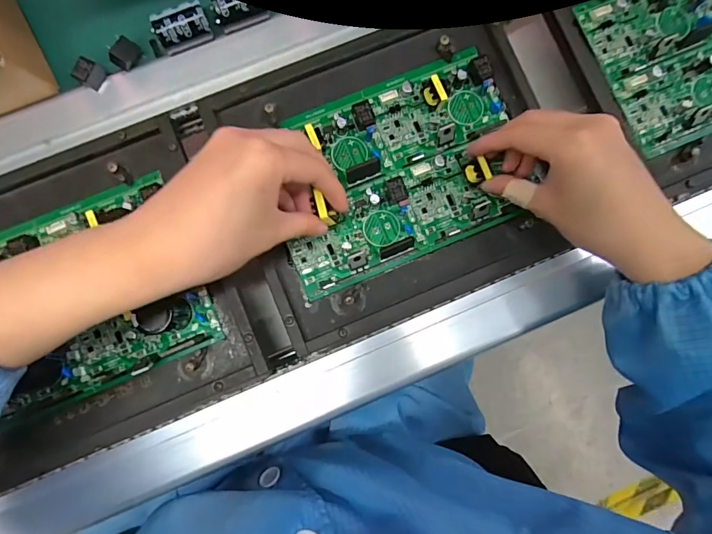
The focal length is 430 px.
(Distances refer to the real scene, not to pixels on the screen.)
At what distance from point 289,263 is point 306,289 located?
0.03 meters

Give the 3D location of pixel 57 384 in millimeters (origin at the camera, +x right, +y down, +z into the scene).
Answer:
(-237, 93, 339)

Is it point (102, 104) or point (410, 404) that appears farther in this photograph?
point (410, 404)

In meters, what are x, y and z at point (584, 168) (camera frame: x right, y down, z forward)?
(0.142, -0.062, 0.266)

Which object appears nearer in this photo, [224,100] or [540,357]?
[224,100]

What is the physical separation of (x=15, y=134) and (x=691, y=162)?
1.872ft

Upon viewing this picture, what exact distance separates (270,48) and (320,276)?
20.4 cm

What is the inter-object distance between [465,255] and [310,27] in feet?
0.79

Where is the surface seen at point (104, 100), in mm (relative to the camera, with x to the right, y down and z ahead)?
(-209, -138, 356)

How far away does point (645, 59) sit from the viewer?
37.9 centimetres

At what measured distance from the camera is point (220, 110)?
361 millimetres

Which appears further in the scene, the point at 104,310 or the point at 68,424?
the point at 68,424

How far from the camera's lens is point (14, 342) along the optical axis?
0.20 m

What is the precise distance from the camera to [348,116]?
0.37 m

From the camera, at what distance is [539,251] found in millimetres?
363

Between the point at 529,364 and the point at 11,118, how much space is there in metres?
1.09

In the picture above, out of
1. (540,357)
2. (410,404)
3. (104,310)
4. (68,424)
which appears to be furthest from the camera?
(540,357)

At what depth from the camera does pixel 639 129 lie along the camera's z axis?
37.4cm

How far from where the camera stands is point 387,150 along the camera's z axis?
1.206ft

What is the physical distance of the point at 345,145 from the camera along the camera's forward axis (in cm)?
36.7

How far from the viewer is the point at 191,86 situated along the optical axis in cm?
36.7

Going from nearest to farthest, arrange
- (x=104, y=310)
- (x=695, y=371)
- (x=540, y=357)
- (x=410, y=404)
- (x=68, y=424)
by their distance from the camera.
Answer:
(x=104, y=310) → (x=695, y=371) → (x=68, y=424) → (x=410, y=404) → (x=540, y=357)

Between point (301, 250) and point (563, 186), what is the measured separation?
201 mm
